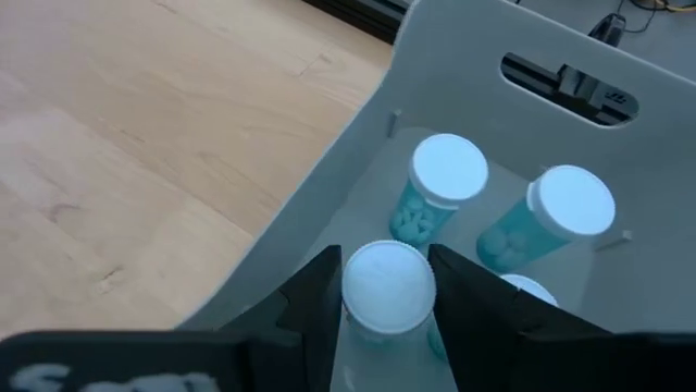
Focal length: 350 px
By my estimate, the white-capped bottle near column 388, row 288 is 9.6 centimeters from the camera.
From the lens, the spot at pixel column 176, row 286 is about 15.7 centimeters away.
The spot at pixel column 598, row 377 appears at a camera distance of 4.2 centimeters.
The spot at pixel column 642, row 220 and the spot at pixel column 621, row 28 differ in depth, and the closer of them is the spot at pixel column 642, row 220.
distance from the white-capped bottle near column 388, row 288 to the spot at pixel column 642, row 220 is roughly 13.2 centimeters
From the viewpoint of this photo, the spot at pixel column 41, row 269 is 15.5 centimeters away.
Relative to the camera, the spot at pixel column 576, row 225 sits at a depth of 11.4 centimeters.
